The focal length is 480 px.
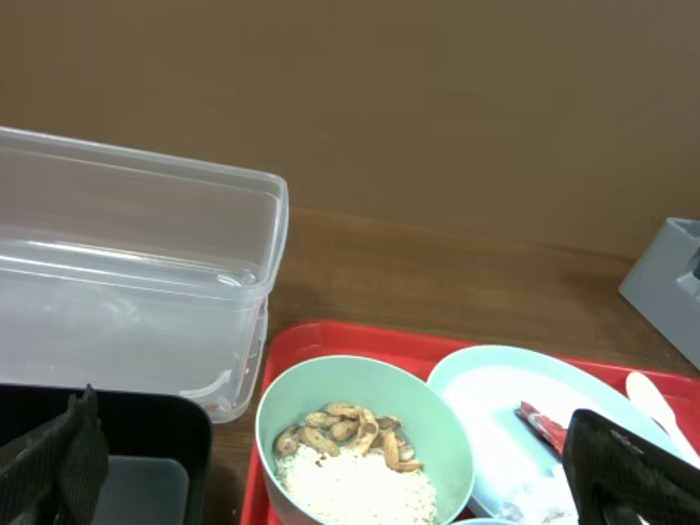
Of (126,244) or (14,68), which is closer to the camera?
(126,244)

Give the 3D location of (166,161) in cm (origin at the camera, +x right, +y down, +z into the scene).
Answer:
(-15.0, -8.2, 38.8)

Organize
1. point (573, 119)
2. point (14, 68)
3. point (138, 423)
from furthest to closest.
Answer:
point (573, 119) → point (14, 68) → point (138, 423)

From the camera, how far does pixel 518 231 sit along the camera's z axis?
0.66 m

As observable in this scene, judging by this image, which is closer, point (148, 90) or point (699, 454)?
point (699, 454)

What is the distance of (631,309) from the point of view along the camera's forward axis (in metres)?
0.56

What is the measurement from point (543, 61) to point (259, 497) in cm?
53.4

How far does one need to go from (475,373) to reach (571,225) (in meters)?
0.37

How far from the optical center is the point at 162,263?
430mm

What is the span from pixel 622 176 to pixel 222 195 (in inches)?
20.41

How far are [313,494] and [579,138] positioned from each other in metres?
0.54

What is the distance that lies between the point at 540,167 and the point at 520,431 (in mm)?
382

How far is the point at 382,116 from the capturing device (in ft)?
1.85

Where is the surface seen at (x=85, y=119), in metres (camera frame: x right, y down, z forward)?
(-0.301, -0.163, 0.534)

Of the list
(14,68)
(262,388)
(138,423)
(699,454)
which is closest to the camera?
(138,423)

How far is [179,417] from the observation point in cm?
25.8

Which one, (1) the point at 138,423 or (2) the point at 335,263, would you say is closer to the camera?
(1) the point at 138,423

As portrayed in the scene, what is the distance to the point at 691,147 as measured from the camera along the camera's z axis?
62.1 centimetres

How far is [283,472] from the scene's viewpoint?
0.27 metres

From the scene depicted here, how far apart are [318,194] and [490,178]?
0.22m

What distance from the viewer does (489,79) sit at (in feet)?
1.81

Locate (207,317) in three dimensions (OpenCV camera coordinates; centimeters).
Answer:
(-10.3, 4.0, 34.4)

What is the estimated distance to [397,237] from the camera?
59.6cm
